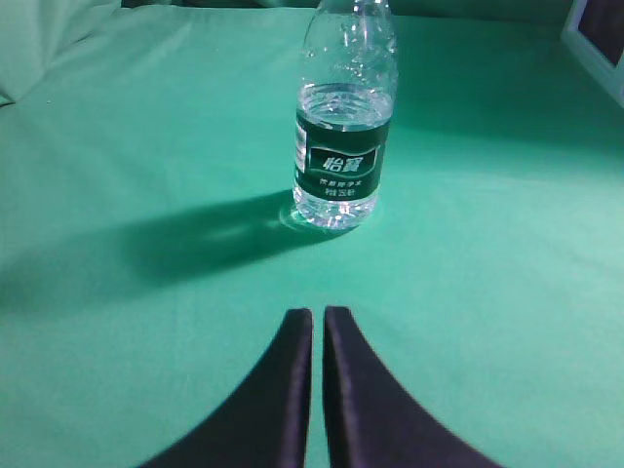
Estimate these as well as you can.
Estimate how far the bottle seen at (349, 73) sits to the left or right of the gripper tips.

Right: 1.7 cm.

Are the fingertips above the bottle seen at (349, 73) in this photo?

No.

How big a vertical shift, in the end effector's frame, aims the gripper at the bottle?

Up: 5.2 cm.

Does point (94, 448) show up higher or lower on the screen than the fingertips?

Lower.

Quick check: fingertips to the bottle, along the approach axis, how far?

17.9 cm.

